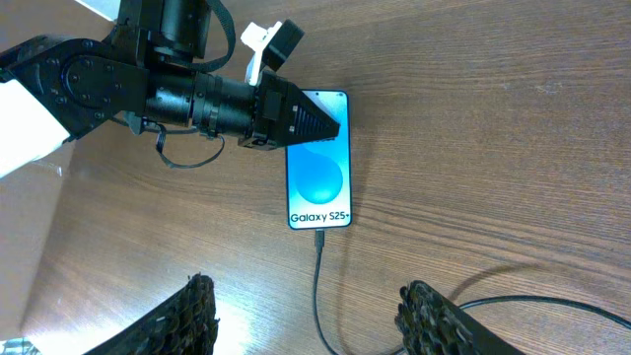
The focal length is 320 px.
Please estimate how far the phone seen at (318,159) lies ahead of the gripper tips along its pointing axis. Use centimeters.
25.7cm
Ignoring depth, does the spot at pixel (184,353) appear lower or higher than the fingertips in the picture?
lower
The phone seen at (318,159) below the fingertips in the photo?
no
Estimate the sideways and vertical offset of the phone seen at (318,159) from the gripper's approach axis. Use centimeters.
right 0.5cm, down 5.8cm
